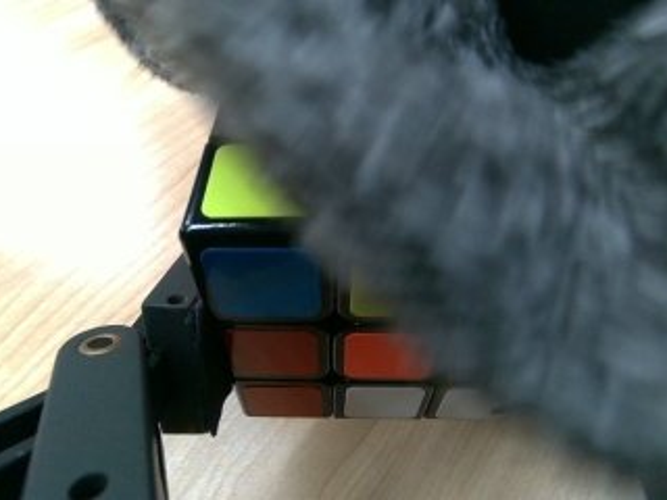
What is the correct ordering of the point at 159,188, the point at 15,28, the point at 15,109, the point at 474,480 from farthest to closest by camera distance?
the point at 15,28 > the point at 15,109 > the point at 159,188 > the point at 474,480

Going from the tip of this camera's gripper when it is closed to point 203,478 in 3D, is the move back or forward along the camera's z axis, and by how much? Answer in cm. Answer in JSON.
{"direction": "forward", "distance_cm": 2.0}

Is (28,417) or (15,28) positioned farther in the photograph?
(15,28)

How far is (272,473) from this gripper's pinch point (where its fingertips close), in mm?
68

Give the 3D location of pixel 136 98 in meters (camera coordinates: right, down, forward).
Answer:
(-0.112, -0.086, 0.254)

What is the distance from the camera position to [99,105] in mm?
253

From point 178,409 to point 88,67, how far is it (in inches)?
10.62

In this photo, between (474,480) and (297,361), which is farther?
(474,480)

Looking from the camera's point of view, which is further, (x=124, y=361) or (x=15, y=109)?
(x=15, y=109)

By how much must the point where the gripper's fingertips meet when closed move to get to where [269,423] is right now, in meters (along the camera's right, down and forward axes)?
(-0.029, 0.048, 0.029)

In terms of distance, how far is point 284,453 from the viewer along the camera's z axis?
0.450 ft

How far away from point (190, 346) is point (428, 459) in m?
0.09

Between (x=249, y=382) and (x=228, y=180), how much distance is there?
47mm

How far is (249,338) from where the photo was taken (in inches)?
3.47

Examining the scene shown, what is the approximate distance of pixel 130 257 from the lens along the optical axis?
0.608 ft

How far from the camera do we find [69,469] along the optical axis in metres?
0.05

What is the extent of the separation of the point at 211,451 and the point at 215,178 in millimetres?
98

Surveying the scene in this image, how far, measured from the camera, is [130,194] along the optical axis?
20.8cm

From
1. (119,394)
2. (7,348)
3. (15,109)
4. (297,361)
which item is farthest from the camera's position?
(15,109)

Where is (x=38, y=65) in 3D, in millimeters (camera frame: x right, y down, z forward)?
(-186, -117, 281)

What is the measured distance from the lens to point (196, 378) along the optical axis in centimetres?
8.3

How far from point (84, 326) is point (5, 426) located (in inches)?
4.05

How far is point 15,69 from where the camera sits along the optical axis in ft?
0.92

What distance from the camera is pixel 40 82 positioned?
269 mm

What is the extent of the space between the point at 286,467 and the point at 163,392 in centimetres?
6.7

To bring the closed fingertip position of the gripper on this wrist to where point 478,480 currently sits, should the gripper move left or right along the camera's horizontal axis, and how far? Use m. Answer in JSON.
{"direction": "right", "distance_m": 0.034}

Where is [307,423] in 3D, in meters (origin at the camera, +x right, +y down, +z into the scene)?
(-0.008, 0.055, 0.142)
